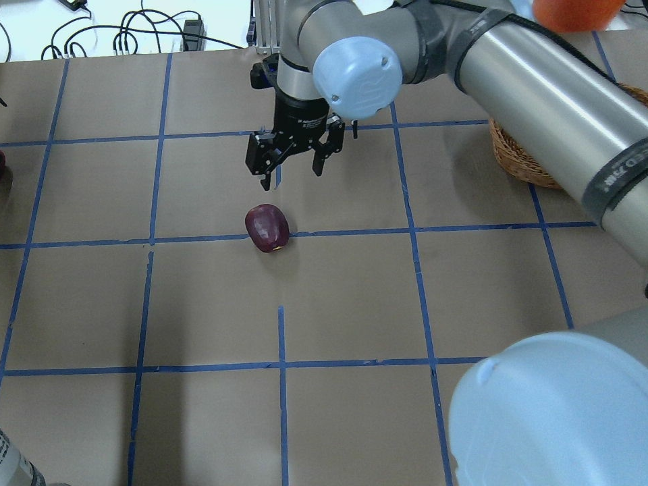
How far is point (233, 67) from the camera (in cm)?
105.8
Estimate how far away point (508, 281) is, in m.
0.83
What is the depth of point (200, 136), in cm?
98.8
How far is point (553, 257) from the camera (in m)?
0.84
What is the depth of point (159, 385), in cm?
77.7
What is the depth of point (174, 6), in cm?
127.3
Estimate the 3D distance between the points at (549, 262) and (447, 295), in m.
0.19
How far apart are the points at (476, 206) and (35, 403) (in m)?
0.85
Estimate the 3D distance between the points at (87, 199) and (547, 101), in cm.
81.7
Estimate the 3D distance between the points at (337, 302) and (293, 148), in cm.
29.7
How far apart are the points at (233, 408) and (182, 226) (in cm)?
34.9
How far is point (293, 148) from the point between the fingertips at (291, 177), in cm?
8.5
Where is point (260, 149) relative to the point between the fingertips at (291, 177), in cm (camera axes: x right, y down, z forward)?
-4.7, -2.7, -9.5
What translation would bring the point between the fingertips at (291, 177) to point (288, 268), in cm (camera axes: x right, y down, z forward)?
0.0, 15.1, 10.2
